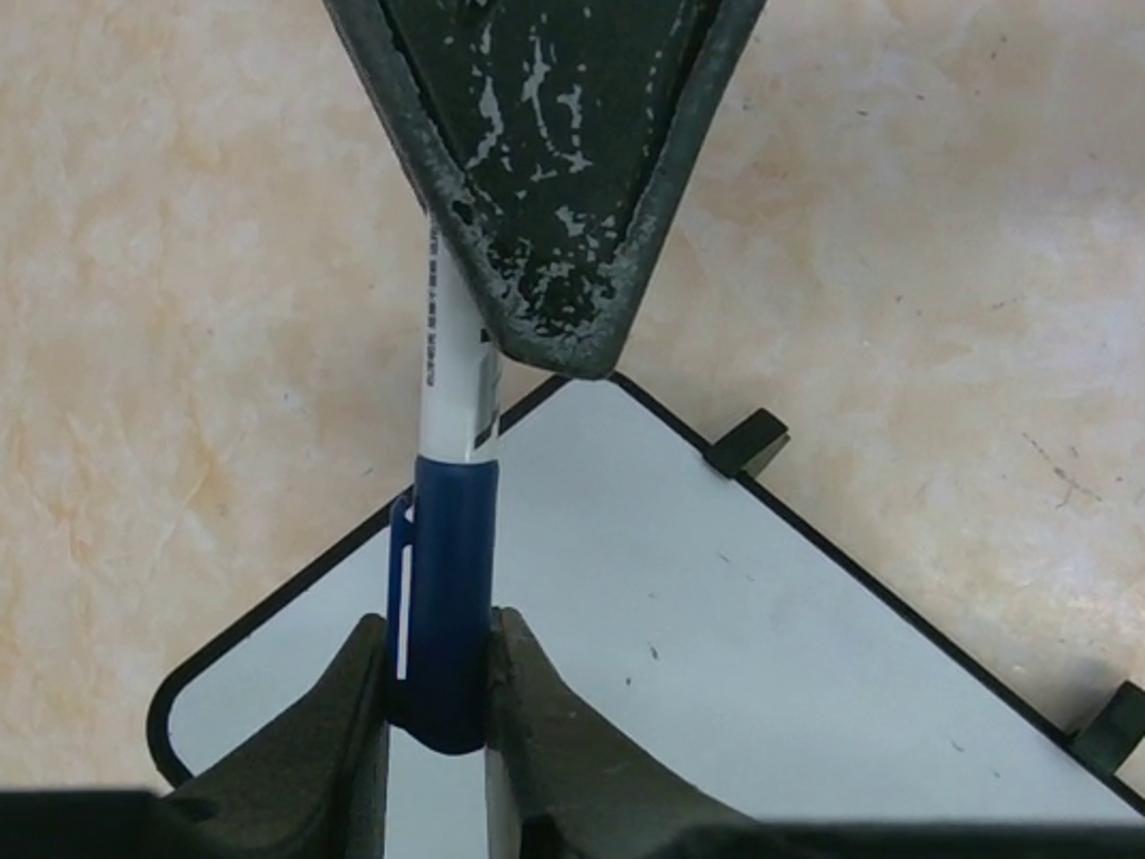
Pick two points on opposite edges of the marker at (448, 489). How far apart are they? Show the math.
Physical size: about 1.1 cm
Endpoints: (413, 487), (496, 492)
Size in the image = sqrt((496 - 413)^2 + (492 - 487)^2) = 83 px
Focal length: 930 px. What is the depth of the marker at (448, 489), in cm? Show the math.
Depth = focal length * physical size / size in the image = 930 * 1.1 / 83 = 12.3 cm
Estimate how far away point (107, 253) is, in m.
0.48
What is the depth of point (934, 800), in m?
0.28
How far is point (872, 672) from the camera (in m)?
0.29
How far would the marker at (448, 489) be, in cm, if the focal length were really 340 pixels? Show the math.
Depth = focal length * physical size / size in the image = 340 * 1.1 / 83 = 4.5 cm
